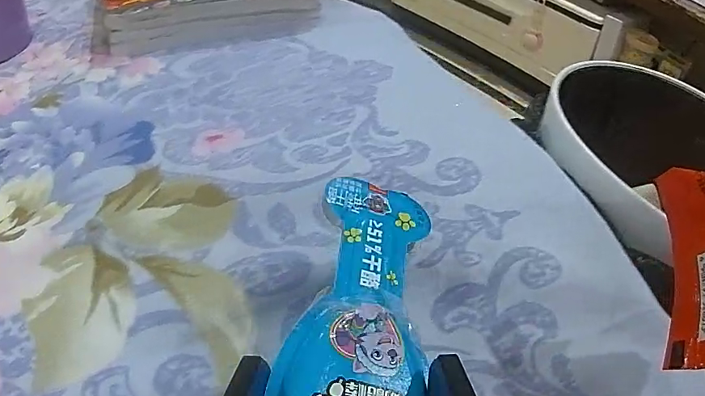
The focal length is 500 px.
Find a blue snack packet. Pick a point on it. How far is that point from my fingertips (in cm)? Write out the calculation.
Where the fingertips would meet: pixel (343, 373), depth: about 13.1 cm
Blue snack packet: pixel (349, 358), depth: about 11.4 cm
Forward = object depth - fingertip depth = 11.4 - 13.1 = -1.7 cm
Right of the fingertips: about 0.1 cm
Down from the fingertips: about -0.8 cm
Total distance = sqrt(forward^2 + right^2 + down^2) = sqrt((-1.7)^2 + 0.1^2 + (-0.8)^2) = 1.9 cm
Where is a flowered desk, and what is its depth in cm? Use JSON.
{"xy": [6, 238], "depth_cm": 18.3}
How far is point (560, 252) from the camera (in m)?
0.20
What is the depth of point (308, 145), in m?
0.24
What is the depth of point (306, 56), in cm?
31.5
